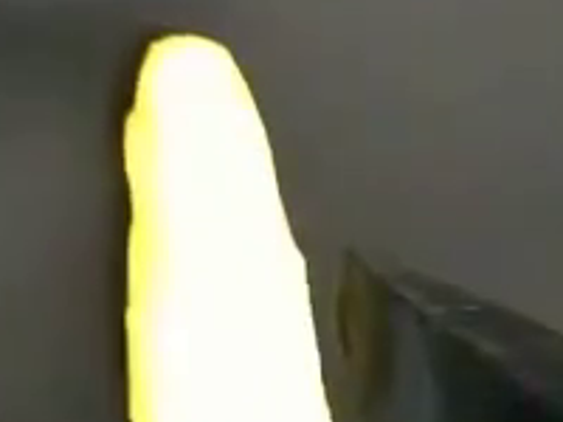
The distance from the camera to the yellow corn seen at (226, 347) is 18.3 centimeters.
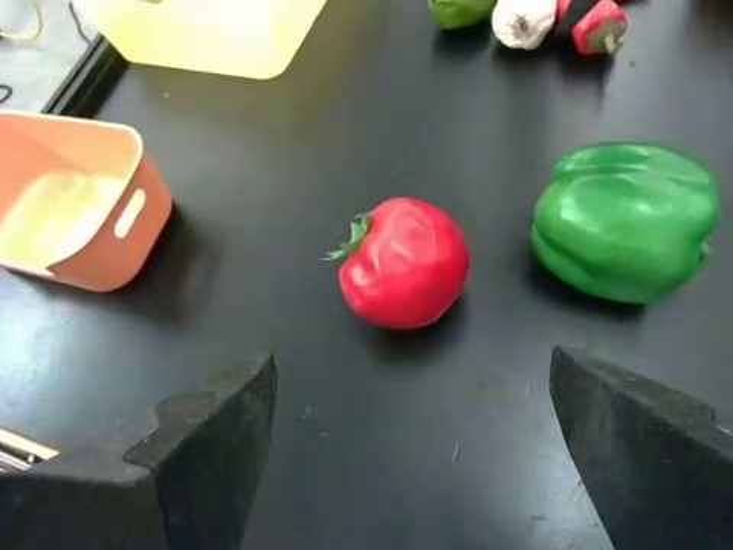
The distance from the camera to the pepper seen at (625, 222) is 22.2 centimeters.
